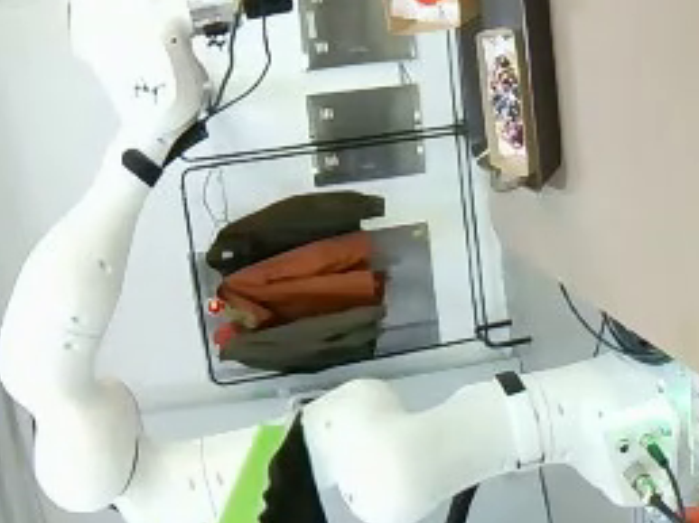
Could you check if the point at (610, 42) is closer to the camera than 0.3 metres? Yes or no?
no
Could you check if the point at (242, 516) is closer to the camera than 0.05 metres? Yes or no?
no
Could you check if the point at (31, 33) is closer to the camera than 7 metres? Yes or no?
yes
Could you check if the point at (193, 253) is closer to the camera than 3 metres? Yes or no?
no
Could you check if the point at (499, 147) is closer to the camera than 2 metres? Yes or no?
yes
